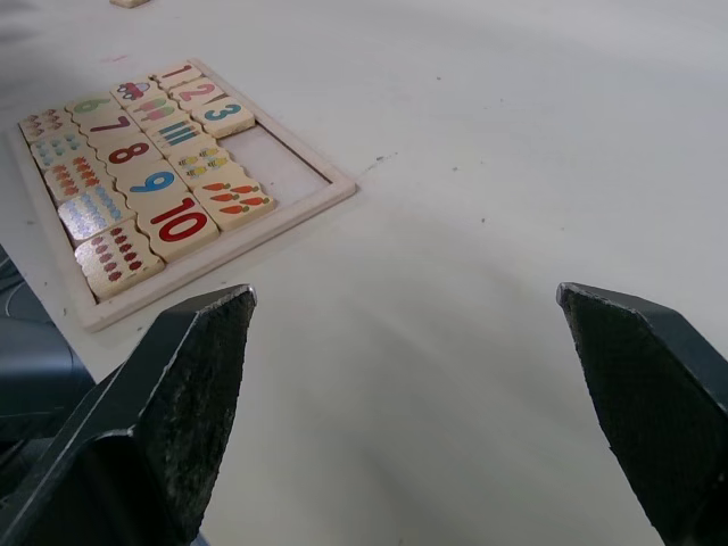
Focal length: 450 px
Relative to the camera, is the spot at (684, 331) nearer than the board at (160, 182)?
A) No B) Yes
B

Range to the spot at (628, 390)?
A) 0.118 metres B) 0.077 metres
B

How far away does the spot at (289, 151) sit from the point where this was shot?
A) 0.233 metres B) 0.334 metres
A

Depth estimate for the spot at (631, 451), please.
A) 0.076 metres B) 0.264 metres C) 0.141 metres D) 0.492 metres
A

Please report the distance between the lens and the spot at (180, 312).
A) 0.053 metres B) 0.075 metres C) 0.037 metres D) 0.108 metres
B

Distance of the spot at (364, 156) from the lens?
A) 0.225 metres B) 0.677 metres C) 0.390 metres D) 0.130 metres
A

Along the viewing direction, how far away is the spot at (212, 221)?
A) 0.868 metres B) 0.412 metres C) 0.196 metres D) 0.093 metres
C

